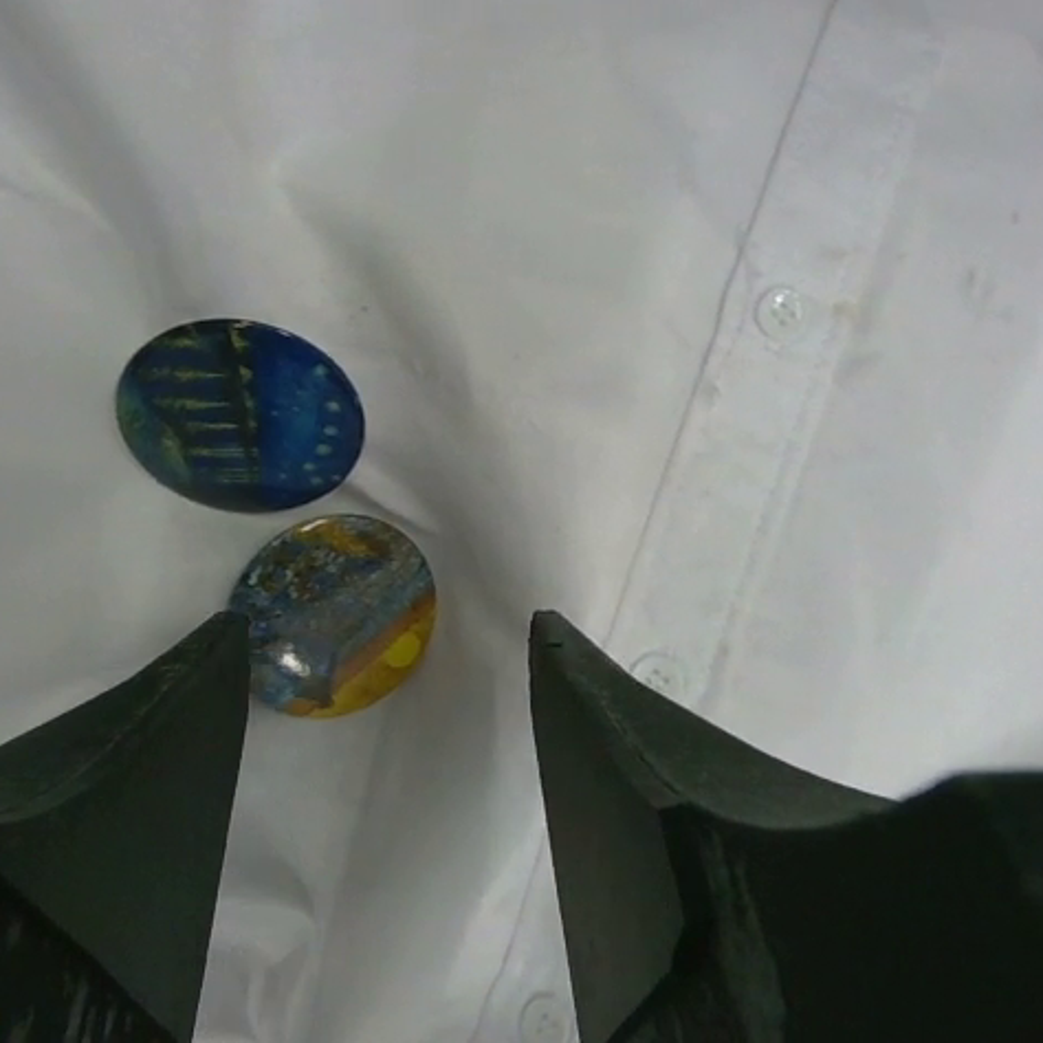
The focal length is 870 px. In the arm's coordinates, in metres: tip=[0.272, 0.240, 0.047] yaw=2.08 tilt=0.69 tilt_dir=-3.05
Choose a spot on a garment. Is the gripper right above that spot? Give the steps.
Garment: at (711, 293)
Where the gripper would land: (348, 584)
Gap right in the image: about 0.084 m
Gap up in the image: about 0.055 m
Image right, in the arm's axes = (cos(yaw), sin(yaw)) = (cos(2.08), sin(2.08)) = (-0.487, 0.873)
Image up, in the arm's axes = (-sin(yaw), cos(yaw)) = (-0.873, -0.487)
Move = gap right * image right + gap up * image up = 0.084 * (-0.487, 0.873) + 0.055 * (-0.873, -0.487) = (-0.089, 0.047) m
Goal = tip + move = (0.272, 0.240) + (-0.089, 0.047) = (0.183, 0.287) m
Distance to move = sqrt((-0.089)^2 + 0.047^2) = 0.101 m
Lined up (within 0.02 m)? 0.101 >= 0.02, so no
